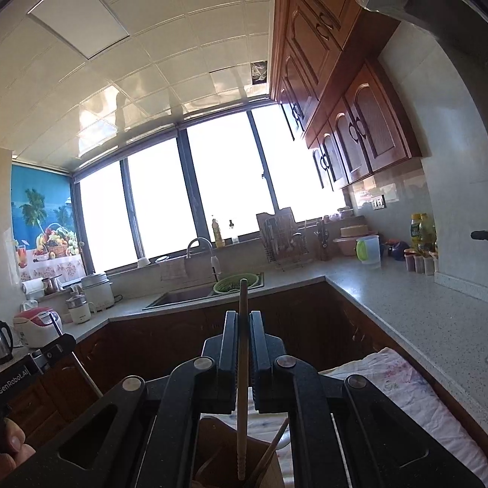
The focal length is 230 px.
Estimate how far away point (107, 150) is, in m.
1.952
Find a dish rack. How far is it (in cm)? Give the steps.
Position in the image: (282, 241)
Endpoints: (261, 241), (300, 232)
Span in pixels = sqrt((300 - 261)^2 + (241 - 232)^2) = 40 px
Actual span: about 27.6 cm
Depth = focal length * actual span / span in pixels = 230 * 27.6 / 40 = 158.7 cm
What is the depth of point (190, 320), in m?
1.317
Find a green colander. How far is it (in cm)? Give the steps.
Position in the image: (226, 283)
Endpoints: (213, 288), (259, 278)
Span in pixels = sqrt((259 - 213)^2 + (288 - 278)^2) = 47 px
Actual span: about 30.7 cm
Depth = focal length * actual span / span in pixels = 230 * 30.7 / 47 = 150.2 cm
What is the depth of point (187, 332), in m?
1.327
